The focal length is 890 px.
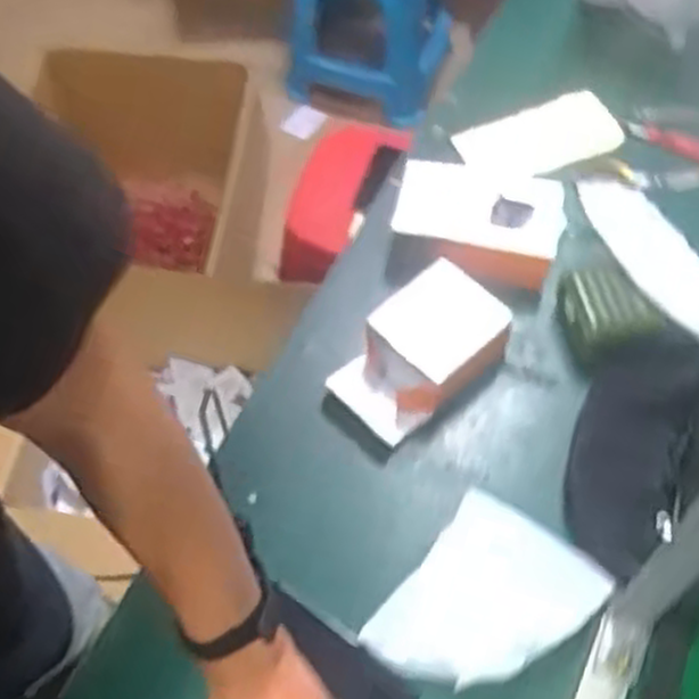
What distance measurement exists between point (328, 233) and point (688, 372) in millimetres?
696

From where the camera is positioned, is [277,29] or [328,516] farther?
[277,29]

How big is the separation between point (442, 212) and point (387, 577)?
0.393 m

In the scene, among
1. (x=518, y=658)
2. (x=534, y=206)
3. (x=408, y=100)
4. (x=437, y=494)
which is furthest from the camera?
(x=408, y=100)

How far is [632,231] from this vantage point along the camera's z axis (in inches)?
37.37

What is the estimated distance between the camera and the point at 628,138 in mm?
1083

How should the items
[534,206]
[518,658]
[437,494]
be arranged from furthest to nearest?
[534,206] > [437,494] > [518,658]

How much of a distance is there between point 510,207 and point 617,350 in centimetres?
19.2

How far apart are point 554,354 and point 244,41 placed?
5.051 feet

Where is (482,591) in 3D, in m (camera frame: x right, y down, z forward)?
(0.117, 0.213, 0.780)

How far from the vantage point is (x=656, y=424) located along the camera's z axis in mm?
865

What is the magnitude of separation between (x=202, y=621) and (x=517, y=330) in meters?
0.481

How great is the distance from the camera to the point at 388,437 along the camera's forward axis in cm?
85.9

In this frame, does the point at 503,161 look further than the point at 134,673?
Yes

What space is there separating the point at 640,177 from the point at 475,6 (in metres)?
1.075

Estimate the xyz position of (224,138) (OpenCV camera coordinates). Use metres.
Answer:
(-0.248, -0.425, 1.828)

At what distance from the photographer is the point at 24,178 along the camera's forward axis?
37.2 cm

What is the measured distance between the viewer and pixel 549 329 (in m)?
0.915

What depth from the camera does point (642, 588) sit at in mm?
748

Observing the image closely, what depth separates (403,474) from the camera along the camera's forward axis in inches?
33.47

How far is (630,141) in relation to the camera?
3.542 feet

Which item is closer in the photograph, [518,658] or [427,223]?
[518,658]

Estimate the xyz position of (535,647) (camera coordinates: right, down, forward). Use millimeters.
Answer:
(157, 251, 744)
